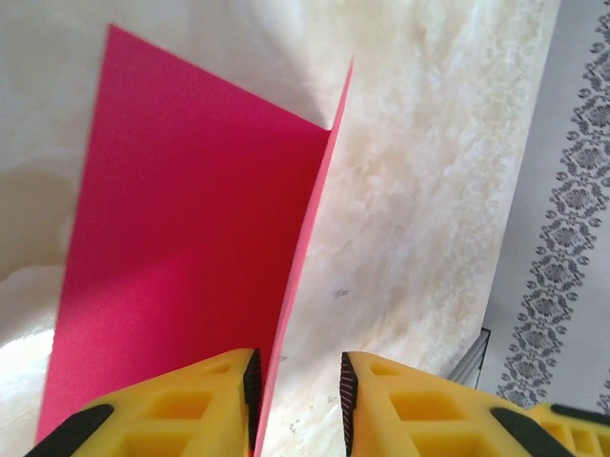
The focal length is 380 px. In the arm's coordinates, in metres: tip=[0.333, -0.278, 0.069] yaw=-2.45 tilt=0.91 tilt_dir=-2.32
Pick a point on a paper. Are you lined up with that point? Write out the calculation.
Paper: pixel (204, 175)
Spot straight below the gripper: (175, 298)
Offset right in the image ≈ 0.016 m
Offset up in the image ≈ 0.040 m
Image right, in the arm's axes = (cos(yaw), sin(yaw)) = (cos(-2.45), sin(-2.45)) = (-0.770, -0.638)
Image up, in the arm's axes = (-sin(yaw), cos(yaw)) = (0.638, -0.770)
Move = offset right * image right + offset up * image up = 0.016 * (-0.770, -0.638) + 0.040 * (0.638, -0.770) = (0.013, -0.041) m
New position = tip + move = (0.333, -0.278) + (0.013, -0.041) = (0.346, -0.319) m
Length of the move = sqrt(0.013^2 + (-0.041)^2) = 0.043 m
Lined up (within 0.02 m)? 0.043 >= 0.02, so no
